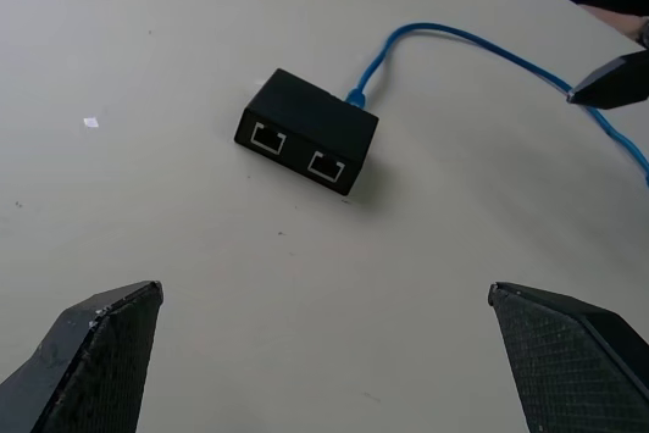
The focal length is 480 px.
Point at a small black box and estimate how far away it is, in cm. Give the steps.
Pixel: (316, 134)
Edges: (250, 101), (364, 157)
Size in the image = √((364 - 250)² + (157 - 101)²) = 127 px
True size ≈ 5.6 cm
Distance from the camera = focal length · true size / size in the image = 480 · 5.6 / 127 = 21.2 cm
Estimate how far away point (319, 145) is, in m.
0.210
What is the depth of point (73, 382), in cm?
6.3
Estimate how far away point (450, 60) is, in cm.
35.3
